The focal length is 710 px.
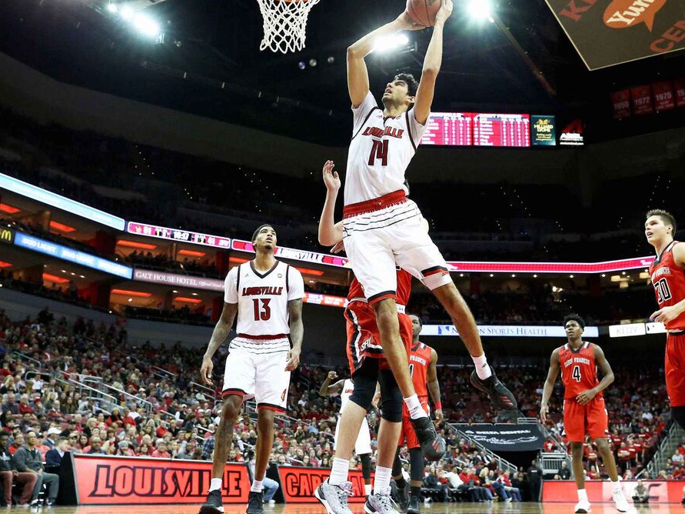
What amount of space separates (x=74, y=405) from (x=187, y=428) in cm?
278

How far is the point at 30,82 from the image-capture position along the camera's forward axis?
101ft

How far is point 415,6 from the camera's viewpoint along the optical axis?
443cm

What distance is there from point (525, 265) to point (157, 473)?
94.3 ft

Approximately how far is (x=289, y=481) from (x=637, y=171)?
31589 mm

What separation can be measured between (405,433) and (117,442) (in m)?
9.31

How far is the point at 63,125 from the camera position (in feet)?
103

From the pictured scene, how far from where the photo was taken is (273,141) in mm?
36665

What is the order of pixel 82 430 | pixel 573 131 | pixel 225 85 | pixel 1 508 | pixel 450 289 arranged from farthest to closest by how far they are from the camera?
pixel 573 131
pixel 225 85
pixel 82 430
pixel 1 508
pixel 450 289

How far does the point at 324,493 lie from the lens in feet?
14.3

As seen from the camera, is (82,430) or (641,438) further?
(641,438)

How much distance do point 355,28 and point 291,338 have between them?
2109cm

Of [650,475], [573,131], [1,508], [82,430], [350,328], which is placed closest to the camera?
[350,328]

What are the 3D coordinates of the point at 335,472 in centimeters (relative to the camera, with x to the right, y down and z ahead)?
(-4, 136, 450)

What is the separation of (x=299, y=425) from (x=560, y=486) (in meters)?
8.18

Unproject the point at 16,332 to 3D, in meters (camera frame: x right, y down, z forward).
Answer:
(-10.59, 2.45, 23.47)

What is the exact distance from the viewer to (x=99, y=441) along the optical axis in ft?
45.4

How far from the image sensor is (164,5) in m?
23.7

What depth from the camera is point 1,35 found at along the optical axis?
28.4 metres

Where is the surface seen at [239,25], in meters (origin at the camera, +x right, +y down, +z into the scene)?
(-3.86, -8.69, 26.44)

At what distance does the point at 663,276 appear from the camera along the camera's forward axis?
5684mm

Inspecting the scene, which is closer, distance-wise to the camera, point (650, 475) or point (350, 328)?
point (350, 328)

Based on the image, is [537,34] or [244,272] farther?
[537,34]
